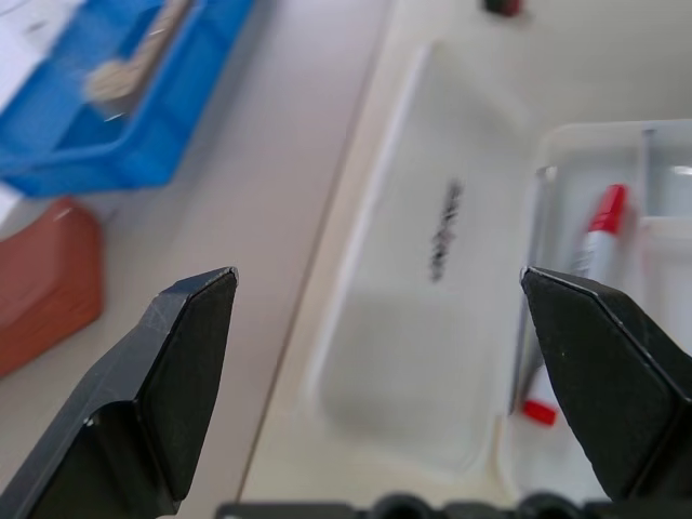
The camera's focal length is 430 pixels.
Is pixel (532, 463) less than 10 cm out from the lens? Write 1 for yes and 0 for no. 0
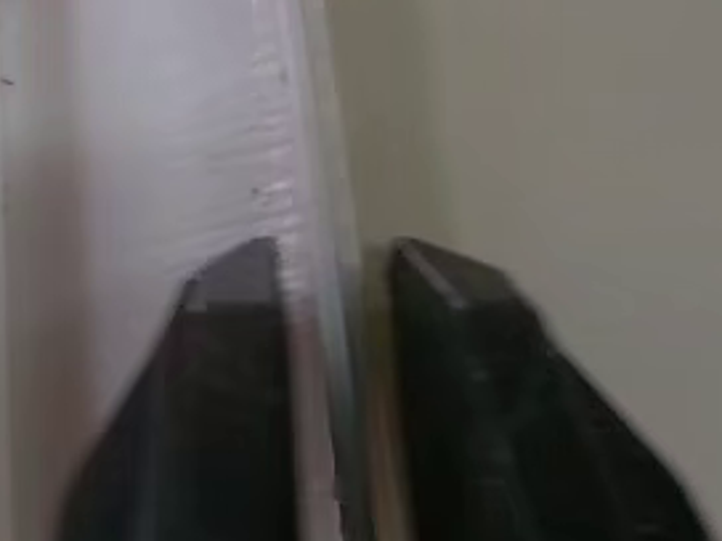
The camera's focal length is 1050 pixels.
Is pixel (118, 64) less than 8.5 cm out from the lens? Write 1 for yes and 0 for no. 0
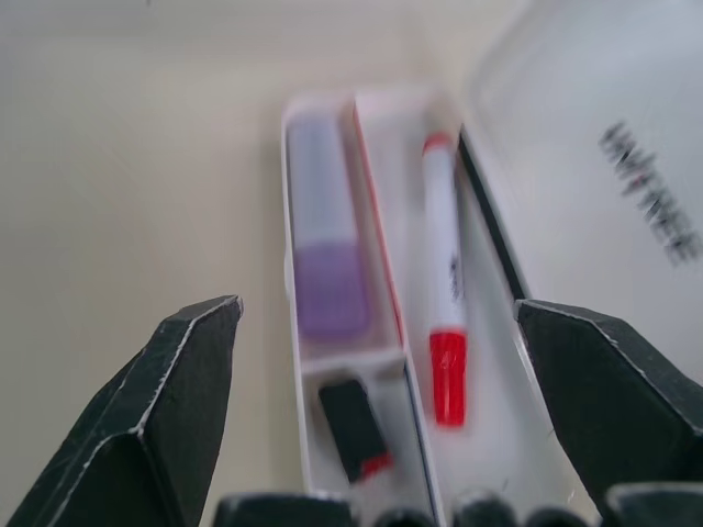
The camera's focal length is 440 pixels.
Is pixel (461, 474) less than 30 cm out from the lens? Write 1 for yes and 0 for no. 1
